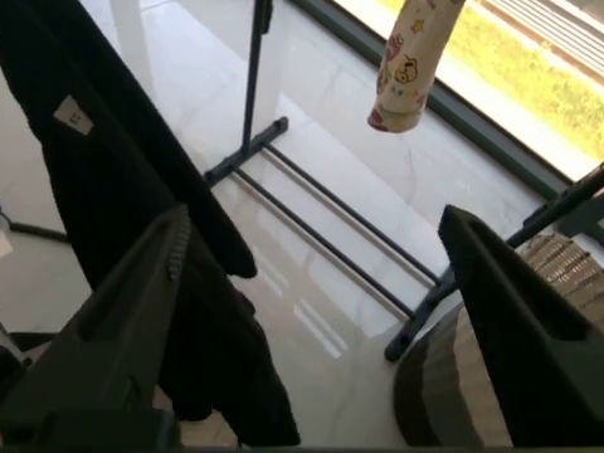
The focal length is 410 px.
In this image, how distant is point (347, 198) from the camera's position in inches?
47.26

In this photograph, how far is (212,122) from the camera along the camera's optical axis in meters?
1.241

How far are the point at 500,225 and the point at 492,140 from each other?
0.286 m

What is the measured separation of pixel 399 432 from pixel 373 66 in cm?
117.6

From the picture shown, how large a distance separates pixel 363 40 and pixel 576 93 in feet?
2.189

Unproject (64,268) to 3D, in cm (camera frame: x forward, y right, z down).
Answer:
(97.3, -58.9, 10.5)

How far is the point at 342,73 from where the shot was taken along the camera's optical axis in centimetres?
141.8

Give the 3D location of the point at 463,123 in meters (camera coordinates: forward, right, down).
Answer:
(1.355, 0.529, -0.337)

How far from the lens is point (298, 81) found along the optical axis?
1.369 meters

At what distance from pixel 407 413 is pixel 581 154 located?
3.123 ft

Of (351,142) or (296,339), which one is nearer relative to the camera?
(296,339)

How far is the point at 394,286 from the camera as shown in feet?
3.613

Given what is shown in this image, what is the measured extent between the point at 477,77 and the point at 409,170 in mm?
392

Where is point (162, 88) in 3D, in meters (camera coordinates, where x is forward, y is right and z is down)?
(1.258, -0.439, -0.436)

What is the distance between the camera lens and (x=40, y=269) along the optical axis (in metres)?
0.962

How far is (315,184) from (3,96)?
95.3 cm

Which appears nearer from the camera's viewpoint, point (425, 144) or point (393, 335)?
point (393, 335)

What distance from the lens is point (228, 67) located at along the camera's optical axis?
1343 mm

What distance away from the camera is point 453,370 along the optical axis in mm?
748

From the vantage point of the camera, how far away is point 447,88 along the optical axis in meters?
1.385

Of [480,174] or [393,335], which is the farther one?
[480,174]
